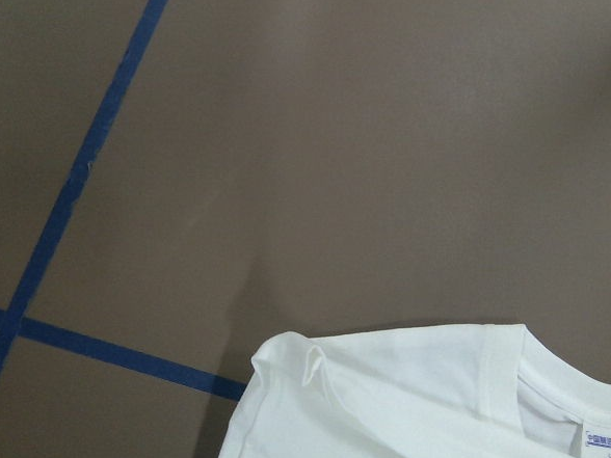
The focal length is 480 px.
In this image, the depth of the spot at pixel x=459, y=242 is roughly 309 mm.
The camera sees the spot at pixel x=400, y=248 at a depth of 300 mm.
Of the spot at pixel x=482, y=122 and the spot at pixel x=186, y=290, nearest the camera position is the spot at pixel x=186, y=290.
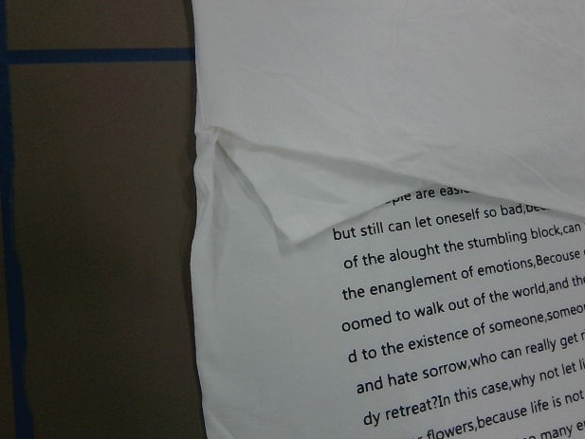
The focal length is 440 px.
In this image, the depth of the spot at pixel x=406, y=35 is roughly 367 mm.
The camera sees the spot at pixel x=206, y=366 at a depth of 294 mm.
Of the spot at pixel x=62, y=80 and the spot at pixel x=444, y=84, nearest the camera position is the spot at pixel x=62, y=80.
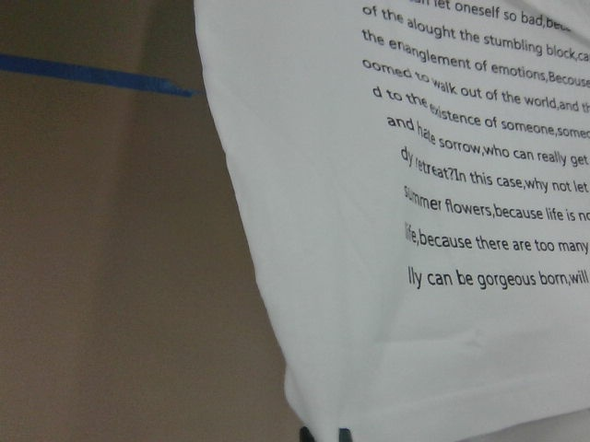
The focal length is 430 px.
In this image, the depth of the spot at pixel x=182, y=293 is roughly 265 mm.
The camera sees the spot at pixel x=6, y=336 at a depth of 243 mm.
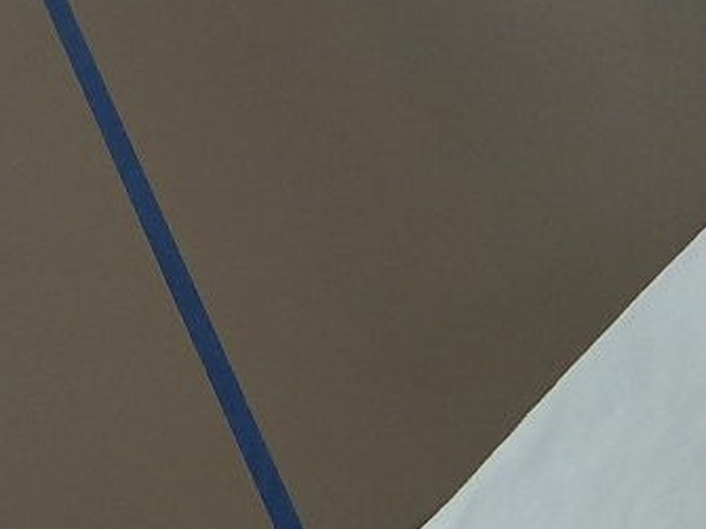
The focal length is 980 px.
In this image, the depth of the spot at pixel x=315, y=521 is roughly 370 mm.
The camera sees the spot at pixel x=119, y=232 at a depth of 400 mm.
